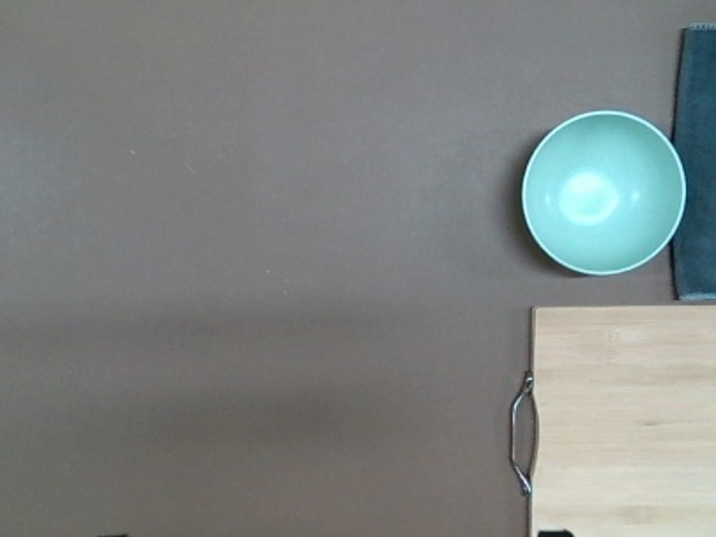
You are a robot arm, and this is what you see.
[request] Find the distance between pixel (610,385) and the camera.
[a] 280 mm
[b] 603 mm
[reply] b
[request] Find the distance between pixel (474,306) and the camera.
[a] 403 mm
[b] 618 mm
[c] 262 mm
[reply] b
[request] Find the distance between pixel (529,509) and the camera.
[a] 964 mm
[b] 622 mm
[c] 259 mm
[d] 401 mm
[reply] b
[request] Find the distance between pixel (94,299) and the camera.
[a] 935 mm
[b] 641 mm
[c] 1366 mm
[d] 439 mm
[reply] b
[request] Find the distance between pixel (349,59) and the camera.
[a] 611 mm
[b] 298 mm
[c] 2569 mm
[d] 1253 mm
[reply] a
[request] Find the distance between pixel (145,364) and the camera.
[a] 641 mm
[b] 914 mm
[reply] a
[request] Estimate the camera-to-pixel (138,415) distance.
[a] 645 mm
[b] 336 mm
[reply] a
